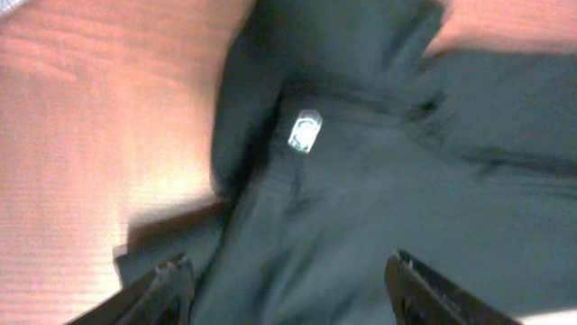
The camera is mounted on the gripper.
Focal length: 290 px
For the fingertips to be even with the little white logo, the arm must advance 15.8 centimeters.
Relative to my fingers, the little white logo is on my right.
